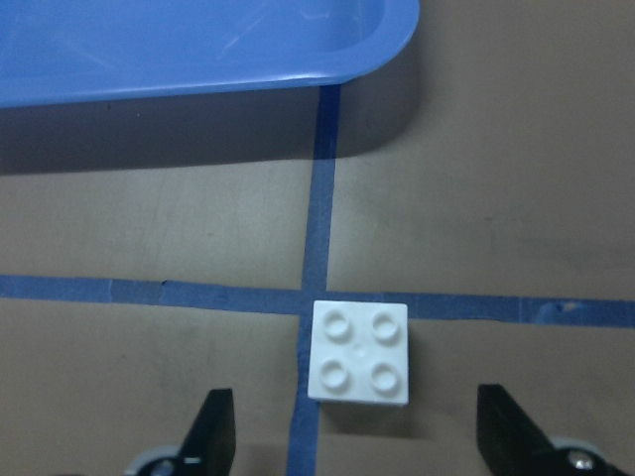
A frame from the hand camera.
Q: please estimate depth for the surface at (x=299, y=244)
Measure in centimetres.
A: That's 19.0 centimetres.
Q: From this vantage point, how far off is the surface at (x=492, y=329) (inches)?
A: Close to 6.6 inches.
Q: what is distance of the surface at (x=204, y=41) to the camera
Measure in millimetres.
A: I'd estimate 239 millimetres.
